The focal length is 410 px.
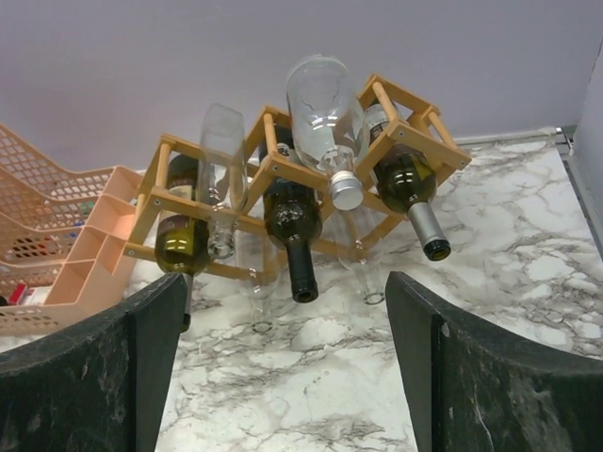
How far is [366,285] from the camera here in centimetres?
61.7

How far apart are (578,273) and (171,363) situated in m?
0.593

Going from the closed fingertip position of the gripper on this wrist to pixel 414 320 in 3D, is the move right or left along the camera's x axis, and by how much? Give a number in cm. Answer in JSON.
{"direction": "right", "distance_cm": 3.6}

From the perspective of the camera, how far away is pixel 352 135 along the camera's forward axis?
485 millimetres

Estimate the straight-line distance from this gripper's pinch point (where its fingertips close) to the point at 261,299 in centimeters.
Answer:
50.8

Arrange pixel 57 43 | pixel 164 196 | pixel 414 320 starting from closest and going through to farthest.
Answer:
pixel 414 320 < pixel 164 196 < pixel 57 43

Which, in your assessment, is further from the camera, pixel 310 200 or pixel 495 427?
pixel 310 200

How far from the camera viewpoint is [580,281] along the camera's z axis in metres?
0.543

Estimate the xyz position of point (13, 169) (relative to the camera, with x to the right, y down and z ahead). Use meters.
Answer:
(-0.596, -0.116, 0.839)

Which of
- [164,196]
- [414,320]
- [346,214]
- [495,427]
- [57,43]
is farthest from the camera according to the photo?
[57,43]

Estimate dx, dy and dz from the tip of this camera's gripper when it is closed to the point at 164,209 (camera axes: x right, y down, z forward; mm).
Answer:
(-166, -40, 360)

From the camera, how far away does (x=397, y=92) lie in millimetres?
567

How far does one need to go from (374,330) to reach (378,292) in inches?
2.40

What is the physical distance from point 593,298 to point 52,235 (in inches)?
34.91

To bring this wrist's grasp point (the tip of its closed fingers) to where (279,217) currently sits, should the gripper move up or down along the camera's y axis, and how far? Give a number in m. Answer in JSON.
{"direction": "up", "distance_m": 0.030}

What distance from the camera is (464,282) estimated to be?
58.3 cm

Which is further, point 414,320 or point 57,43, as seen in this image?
point 57,43

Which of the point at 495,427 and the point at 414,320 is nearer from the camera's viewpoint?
the point at 495,427

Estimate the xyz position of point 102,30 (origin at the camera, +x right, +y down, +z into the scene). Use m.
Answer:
(-0.348, -0.341, 0.710)

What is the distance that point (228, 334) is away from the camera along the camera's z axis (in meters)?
0.619

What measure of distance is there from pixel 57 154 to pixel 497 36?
0.954m

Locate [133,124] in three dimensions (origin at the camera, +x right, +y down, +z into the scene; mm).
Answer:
(-357, -215, 865)

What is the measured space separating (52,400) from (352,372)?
1.664ft

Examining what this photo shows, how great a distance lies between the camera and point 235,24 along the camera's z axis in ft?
2.209

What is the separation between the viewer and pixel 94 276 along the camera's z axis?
2.160ft

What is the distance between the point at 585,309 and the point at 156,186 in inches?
22.18

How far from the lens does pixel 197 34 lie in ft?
2.278
